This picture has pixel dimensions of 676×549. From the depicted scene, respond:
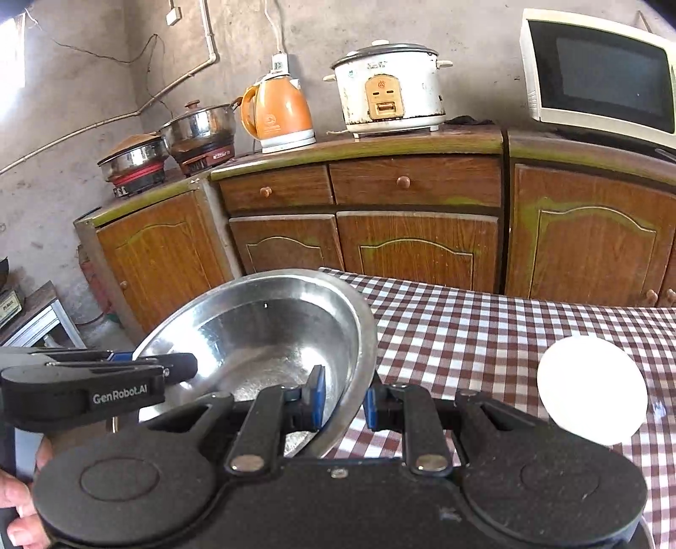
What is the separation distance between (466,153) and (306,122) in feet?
1.646

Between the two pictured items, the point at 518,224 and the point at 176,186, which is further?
the point at 176,186

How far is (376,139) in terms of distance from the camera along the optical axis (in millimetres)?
614

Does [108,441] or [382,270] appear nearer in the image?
[108,441]

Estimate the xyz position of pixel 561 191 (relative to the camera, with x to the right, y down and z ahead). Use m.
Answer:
(0.406, -0.191, 0.443)

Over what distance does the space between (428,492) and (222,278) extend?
103.0cm

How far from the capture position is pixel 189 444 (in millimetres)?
59

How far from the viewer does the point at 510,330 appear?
0.422m

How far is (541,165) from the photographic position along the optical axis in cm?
44.2

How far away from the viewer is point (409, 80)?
1.901ft

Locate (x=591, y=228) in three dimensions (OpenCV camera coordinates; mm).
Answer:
(479, -127, 442)

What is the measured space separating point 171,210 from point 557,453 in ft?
3.286

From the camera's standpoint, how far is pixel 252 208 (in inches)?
33.19

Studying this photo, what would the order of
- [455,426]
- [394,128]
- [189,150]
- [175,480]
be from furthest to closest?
[189,150], [394,128], [455,426], [175,480]

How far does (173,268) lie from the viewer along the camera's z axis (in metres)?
0.920

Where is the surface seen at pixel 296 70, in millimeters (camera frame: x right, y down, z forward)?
(-168, -890, 999)

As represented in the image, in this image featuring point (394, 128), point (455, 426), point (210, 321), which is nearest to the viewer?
point (455, 426)

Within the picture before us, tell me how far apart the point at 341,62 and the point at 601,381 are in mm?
820

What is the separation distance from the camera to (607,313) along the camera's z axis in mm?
400

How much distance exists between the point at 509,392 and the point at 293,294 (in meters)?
0.304

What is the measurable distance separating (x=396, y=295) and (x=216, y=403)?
0.501 m

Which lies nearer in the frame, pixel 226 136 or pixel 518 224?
pixel 518 224

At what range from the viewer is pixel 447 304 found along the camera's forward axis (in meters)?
0.514
